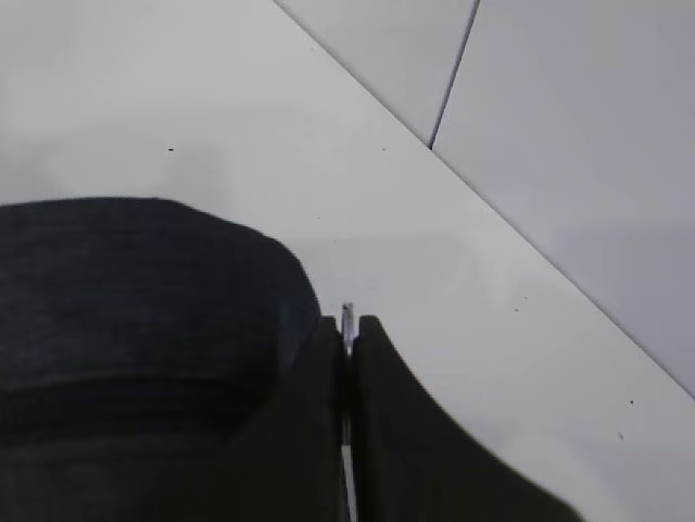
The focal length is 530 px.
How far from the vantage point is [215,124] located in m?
0.40

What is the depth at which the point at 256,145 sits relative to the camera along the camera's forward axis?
0.39 m

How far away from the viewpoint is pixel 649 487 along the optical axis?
0.910 ft

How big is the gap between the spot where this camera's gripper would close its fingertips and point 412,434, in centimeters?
4.7

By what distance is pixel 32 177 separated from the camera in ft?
1.16

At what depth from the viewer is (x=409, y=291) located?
0.33 m

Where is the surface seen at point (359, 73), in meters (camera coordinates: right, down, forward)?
(0.008, -0.137, 0.438)

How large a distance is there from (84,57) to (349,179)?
0.785ft

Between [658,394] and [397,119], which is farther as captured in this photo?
[397,119]

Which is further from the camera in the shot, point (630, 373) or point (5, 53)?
point (5, 53)

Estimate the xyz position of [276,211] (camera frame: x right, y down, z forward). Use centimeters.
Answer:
(-5.0, -2.0, 35.6)

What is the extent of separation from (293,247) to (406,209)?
0.08 m

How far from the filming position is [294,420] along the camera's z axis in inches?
3.09

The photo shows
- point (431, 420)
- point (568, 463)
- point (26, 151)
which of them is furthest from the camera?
point (26, 151)

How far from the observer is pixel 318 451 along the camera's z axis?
0.07 meters

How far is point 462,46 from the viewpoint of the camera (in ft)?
1.08

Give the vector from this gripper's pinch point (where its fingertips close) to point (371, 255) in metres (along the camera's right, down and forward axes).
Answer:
(0.015, -0.016, 0.222)

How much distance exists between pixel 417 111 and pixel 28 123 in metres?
0.28

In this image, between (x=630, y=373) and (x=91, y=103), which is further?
(x=91, y=103)

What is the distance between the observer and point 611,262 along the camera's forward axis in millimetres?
318

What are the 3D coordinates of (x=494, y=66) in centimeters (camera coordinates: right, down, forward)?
(8.5, -10.2, 31.5)

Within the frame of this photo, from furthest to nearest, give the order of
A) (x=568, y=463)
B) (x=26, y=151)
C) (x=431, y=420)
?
(x=26, y=151), (x=568, y=463), (x=431, y=420)

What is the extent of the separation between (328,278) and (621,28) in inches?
7.91

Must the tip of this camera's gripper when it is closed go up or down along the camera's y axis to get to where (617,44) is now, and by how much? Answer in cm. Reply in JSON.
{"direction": "up", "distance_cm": 11.6}

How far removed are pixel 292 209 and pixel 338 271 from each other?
0.06m

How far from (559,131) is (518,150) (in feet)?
0.12

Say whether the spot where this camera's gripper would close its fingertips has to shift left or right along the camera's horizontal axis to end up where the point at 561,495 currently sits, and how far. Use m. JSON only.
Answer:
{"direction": "right", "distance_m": 0.108}
